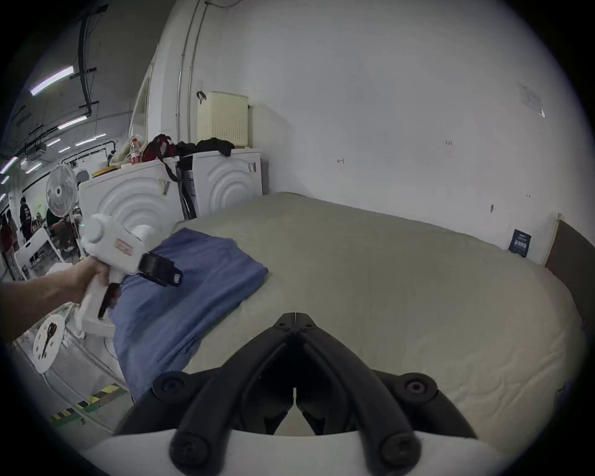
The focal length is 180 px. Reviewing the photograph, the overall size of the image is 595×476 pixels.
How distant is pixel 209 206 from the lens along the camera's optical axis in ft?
3.194

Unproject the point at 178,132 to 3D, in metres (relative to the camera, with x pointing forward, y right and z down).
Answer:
(1.279, -1.190, -1.059)

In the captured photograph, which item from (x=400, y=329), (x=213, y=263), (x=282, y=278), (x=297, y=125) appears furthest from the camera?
(x=297, y=125)

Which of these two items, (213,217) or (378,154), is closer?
(213,217)

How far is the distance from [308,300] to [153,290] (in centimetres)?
36.3

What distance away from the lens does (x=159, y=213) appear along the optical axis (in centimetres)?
72.4

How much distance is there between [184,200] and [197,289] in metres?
0.755

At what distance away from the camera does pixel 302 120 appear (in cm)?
105.8

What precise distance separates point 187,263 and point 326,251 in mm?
402

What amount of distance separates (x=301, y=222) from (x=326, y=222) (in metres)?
0.108

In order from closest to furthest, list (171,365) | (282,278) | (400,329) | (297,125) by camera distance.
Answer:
1. (171,365)
2. (400,329)
3. (282,278)
4. (297,125)

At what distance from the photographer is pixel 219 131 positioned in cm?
105.7

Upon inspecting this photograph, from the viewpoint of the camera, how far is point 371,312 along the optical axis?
0.992 feet

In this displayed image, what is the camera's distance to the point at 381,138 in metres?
0.825

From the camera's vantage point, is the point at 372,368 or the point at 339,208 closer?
the point at 372,368

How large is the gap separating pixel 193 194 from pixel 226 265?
710 mm

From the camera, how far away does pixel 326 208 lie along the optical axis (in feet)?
3.067

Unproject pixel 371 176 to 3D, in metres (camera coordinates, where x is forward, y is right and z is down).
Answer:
(0.942, 0.439, -0.366)

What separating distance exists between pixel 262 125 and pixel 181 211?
3.166 feet

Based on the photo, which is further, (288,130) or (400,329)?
(288,130)

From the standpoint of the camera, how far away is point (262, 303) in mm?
330

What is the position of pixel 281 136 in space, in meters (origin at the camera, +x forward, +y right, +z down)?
(1.198, -0.122, -0.780)

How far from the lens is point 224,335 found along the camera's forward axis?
25.6cm
